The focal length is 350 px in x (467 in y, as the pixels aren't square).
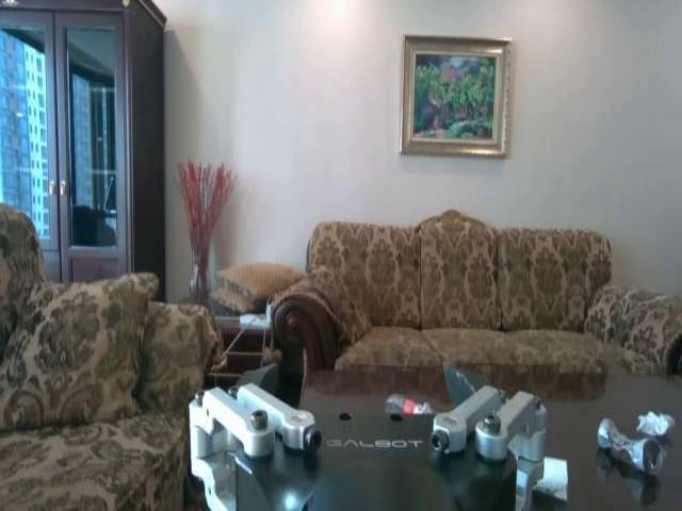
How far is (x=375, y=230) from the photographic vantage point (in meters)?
2.432

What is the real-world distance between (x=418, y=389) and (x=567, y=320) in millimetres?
1653

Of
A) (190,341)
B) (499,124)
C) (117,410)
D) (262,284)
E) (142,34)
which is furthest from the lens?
(499,124)

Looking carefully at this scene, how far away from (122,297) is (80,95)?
5.646 ft

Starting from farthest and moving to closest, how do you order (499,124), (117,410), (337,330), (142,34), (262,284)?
1. (499,124)
2. (142,34)
3. (262,284)
4. (337,330)
5. (117,410)

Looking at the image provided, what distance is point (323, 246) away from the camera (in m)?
2.393

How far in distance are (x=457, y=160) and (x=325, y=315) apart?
5.024ft

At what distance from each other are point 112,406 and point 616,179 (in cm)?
334.9

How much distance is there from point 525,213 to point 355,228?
136.3 cm

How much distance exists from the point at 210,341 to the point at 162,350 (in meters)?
0.161

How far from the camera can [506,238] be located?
2410 millimetres

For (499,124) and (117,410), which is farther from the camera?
(499,124)

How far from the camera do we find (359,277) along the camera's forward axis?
236.0cm

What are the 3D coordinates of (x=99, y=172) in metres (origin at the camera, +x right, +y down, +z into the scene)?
(-1.653, -0.427, 2.329)

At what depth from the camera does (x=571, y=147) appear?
8.714 ft

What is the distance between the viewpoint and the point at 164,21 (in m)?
2.624

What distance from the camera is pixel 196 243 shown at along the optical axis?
2493 millimetres

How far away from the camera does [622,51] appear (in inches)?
103.59

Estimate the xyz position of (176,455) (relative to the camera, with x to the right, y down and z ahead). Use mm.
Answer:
(-501, 444, 1026)

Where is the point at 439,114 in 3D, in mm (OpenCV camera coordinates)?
(736, -826, 2655)

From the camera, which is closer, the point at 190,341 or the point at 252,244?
the point at 190,341

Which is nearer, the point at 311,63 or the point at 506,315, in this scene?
the point at 506,315

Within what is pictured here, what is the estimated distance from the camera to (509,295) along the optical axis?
7.669ft
